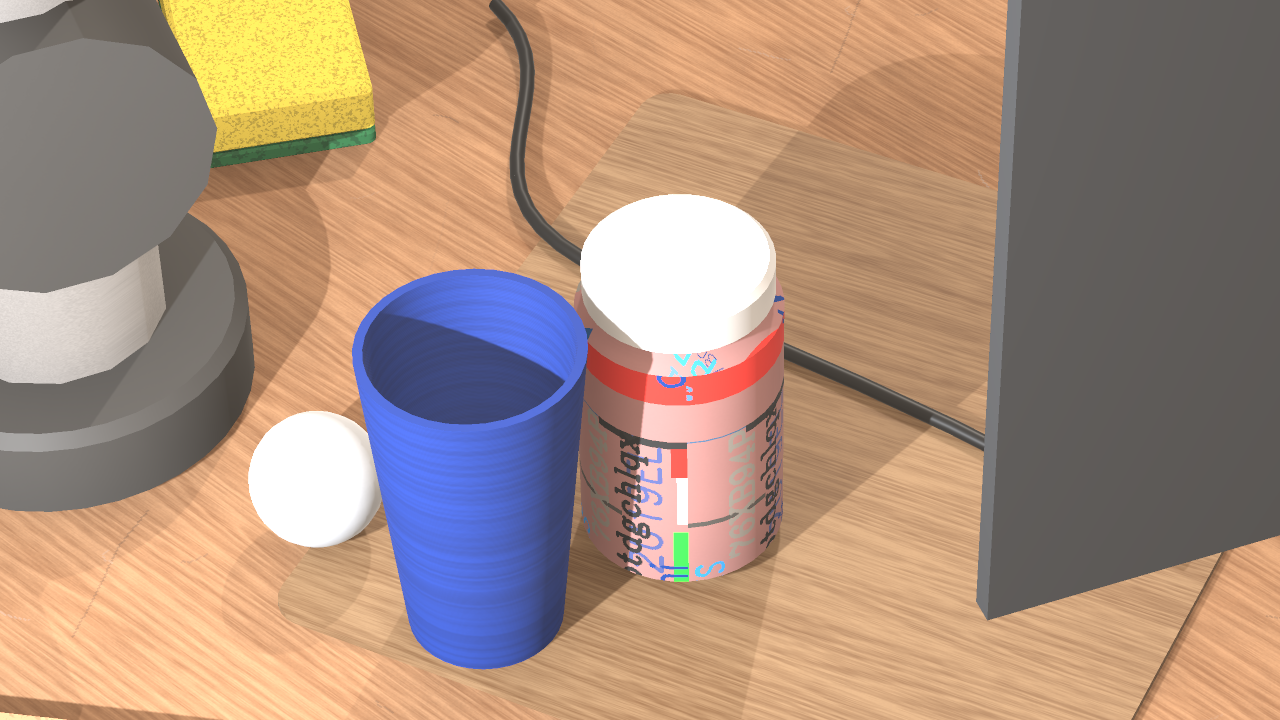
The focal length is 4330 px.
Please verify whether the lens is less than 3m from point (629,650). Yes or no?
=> Yes.
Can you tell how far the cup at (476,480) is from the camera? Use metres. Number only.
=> 1.26
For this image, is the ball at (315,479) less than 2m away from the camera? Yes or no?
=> Yes.
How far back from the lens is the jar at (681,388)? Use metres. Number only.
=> 1.29
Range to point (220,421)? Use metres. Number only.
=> 1.40
